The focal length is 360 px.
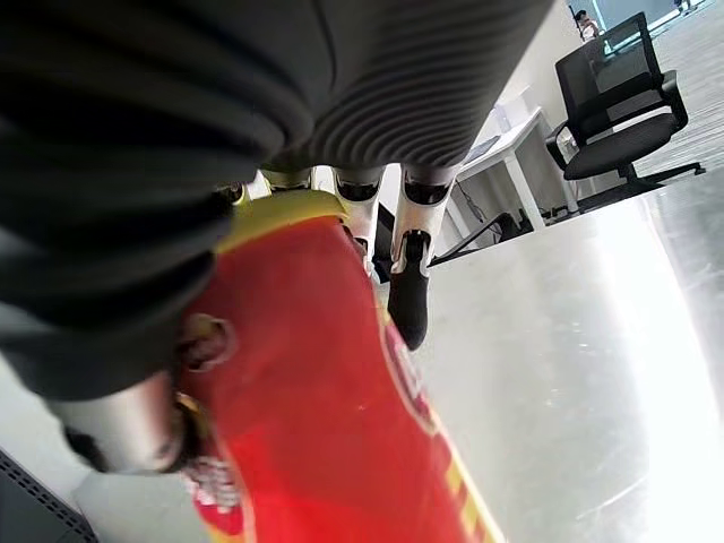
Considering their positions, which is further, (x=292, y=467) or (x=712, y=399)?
(x=712, y=399)

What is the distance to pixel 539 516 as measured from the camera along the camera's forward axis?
20.8 centimetres

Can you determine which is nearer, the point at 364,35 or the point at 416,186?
the point at 364,35

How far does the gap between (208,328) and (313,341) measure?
0.024 m

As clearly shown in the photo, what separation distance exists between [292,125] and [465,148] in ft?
0.155

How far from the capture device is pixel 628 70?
1644mm

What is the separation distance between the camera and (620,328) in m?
0.286

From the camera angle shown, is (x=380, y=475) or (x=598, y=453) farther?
(x=598, y=453)

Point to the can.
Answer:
[327, 431]

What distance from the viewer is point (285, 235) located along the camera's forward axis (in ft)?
0.282

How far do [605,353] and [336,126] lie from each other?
0.977ft

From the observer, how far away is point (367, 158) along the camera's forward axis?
0.282 feet

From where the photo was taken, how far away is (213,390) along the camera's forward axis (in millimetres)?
80

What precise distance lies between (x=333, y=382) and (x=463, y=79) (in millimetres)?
68

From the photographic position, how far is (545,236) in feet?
1.566

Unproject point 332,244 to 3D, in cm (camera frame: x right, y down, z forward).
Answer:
(-0.3, -1.1, 8.9)

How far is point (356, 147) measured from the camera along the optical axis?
8.1cm

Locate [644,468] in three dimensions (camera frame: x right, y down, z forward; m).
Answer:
(0.167, 0.101, 0.197)
